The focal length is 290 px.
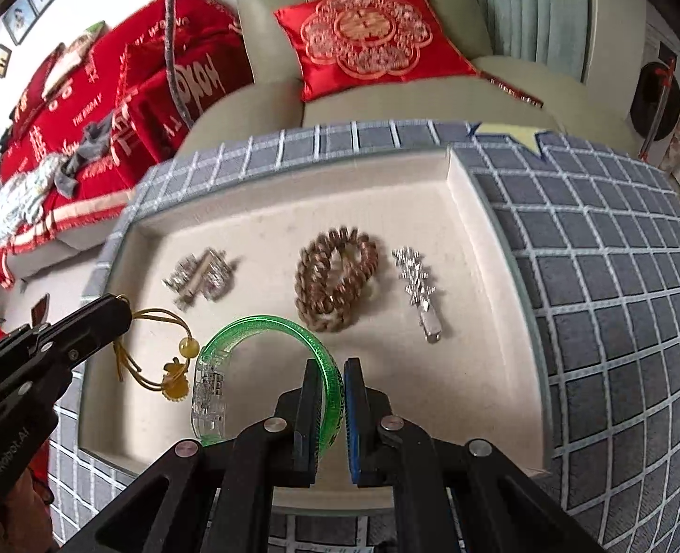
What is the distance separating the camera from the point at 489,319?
152 mm

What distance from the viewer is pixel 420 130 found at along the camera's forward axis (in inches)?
10.18

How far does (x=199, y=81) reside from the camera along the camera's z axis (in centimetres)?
70.4

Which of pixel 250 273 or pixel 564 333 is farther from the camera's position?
pixel 250 273

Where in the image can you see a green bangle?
(263, 325)

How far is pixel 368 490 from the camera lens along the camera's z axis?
0.112 m

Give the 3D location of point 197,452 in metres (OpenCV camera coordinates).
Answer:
(-0.038, 0.047, 0.061)

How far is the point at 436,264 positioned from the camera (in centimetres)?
17.6

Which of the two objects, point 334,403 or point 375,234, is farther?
point 375,234

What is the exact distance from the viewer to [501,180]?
0.681ft

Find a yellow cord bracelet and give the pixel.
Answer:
[169,351]

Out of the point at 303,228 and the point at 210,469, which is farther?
the point at 303,228

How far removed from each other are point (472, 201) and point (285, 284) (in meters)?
0.134

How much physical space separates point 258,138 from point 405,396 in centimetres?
30.3

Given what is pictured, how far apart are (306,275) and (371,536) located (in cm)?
15.6

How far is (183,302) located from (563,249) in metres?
0.288

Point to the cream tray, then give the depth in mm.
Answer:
(488, 238), 154 mm

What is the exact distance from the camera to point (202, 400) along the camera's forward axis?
128 millimetres

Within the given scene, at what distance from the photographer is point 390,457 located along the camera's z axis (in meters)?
0.067

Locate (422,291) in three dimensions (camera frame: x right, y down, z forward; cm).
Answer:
(4.9, 0.9, 16.7)
